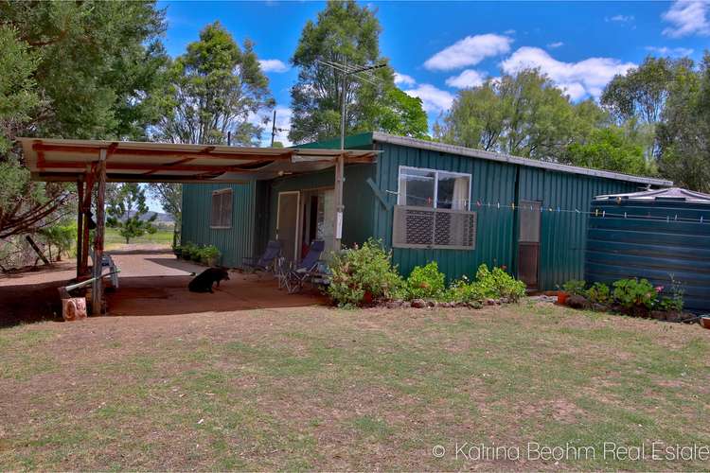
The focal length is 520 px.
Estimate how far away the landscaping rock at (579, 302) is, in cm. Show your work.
Endpoints: (566, 301), (589, 303)
Actual span ≈ 39.3 cm
Span in pixels = √((589 − 566)² + (303 − 301)²) = 23 px
Depth = focal length × actual span / span in pixels = 520 × 39.3 / 23 = 888.5 cm
